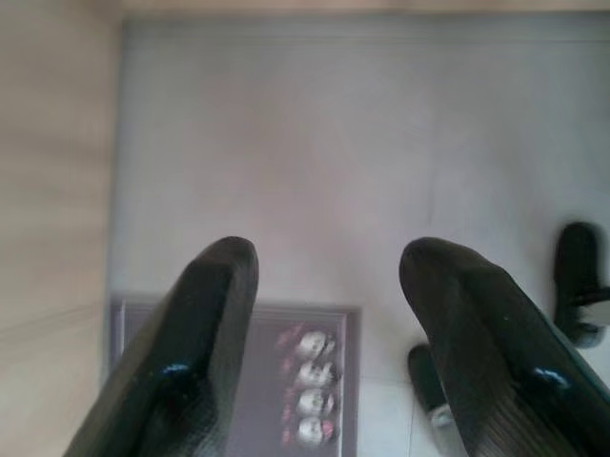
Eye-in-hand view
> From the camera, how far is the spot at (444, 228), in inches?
The spot at (444, 228) sits about 25.2 inches away.
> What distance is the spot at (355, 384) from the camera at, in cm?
The depth is 65.8 centimetres.
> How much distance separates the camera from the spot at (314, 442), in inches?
I'd say 26.3 inches.
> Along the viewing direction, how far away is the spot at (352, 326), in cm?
Maybe 65.9 centimetres.
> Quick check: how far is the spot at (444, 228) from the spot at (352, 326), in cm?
That's roughly 22.9 centimetres.
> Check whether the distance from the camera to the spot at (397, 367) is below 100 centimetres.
yes
